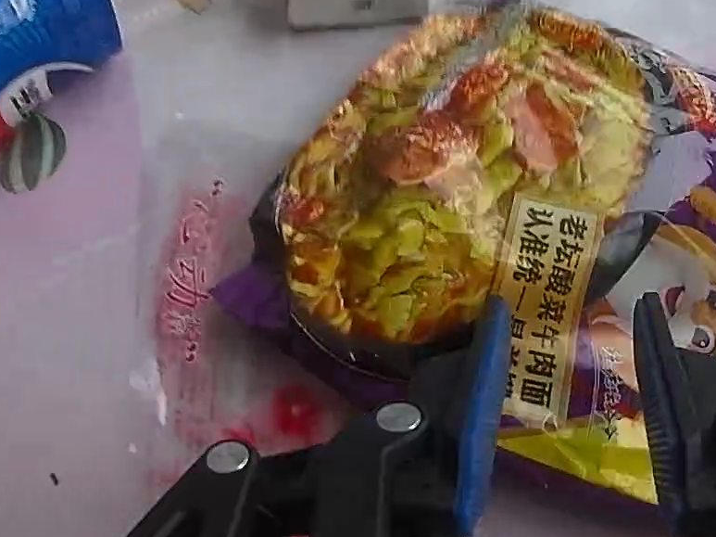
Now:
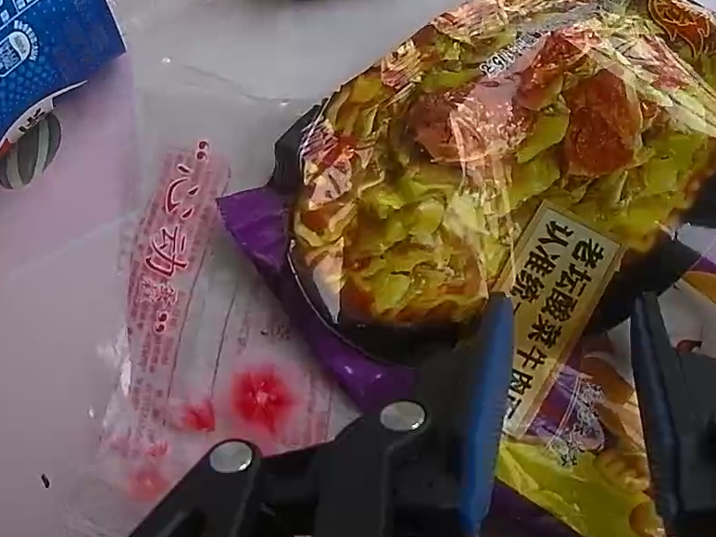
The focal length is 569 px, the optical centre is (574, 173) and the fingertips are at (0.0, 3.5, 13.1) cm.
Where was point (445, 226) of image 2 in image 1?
[429, 239]
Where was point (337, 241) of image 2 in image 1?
[333, 285]
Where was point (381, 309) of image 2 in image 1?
[393, 333]
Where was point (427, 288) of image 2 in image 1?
[431, 299]
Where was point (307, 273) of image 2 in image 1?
[313, 322]
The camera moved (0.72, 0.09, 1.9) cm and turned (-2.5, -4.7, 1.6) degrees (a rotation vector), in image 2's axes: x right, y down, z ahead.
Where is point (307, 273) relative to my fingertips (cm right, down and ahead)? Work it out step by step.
In image 1: (313, 322)
Lens distortion: significant, but it mostly cancels in the depth
Without the rotation = (313, 322) rotated by (2.5, 4.7, -1.6) degrees = (374, 298)
Parallax in x = 374 - 307 = 67 px
Pixels from centre = 374 - 574 = -200 px
Depth = (focal length · move right - pixels from centre · move ahead) / parallax = (569 · 0.72 - (-200) · 1.9) / 67 = (409.68 - (-380)) / 67 = 789.68 / 67 = 11.8 cm
Right of the camera ≈ -6.1 cm
Down from the camera ≈ 2.3 cm
From the fingertips = (right, down, depth) - fingertips = (-6.1, 2.3, 11.8) - (0.0, 3.5, 13.1) = (-6.1, -1.2, -1.3) cm
Between the fingers? no
